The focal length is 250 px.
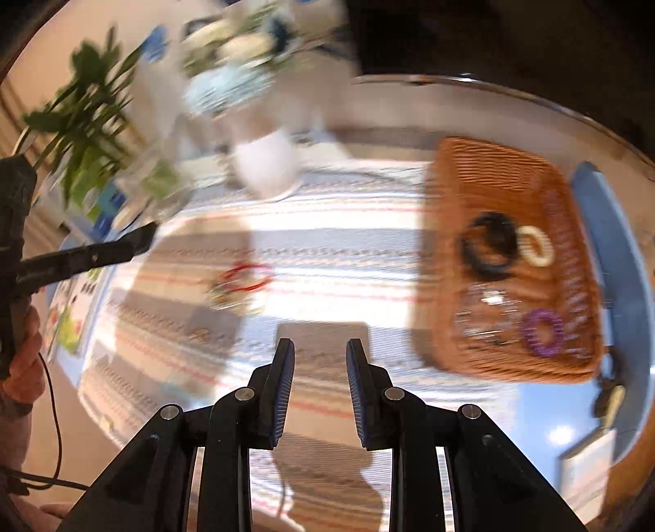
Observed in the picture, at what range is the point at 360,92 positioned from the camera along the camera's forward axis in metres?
0.298

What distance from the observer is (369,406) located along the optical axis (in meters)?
0.073

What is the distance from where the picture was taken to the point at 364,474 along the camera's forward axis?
182 mm

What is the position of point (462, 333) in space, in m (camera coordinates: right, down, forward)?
(0.130, 0.050, 0.204)

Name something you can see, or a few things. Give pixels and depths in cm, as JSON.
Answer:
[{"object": "basket", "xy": [450, 172], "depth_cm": 23.5}]

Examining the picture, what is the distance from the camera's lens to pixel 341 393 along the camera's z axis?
22.6 cm

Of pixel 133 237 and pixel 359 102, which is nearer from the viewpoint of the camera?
pixel 359 102

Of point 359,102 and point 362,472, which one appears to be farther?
point 359,102

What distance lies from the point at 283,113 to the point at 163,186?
0.276 meters

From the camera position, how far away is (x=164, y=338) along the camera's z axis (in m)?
0.312

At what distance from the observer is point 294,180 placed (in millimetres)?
354

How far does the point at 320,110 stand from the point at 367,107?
0.077 m

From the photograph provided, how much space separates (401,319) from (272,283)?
0.517ft

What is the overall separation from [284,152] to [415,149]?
19.8 centimetres

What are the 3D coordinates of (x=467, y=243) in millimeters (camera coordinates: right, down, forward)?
(134, -33, 204)

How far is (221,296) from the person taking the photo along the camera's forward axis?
1.041 ft

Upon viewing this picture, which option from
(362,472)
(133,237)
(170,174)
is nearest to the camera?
(362,472)

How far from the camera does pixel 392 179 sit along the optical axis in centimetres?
33.4
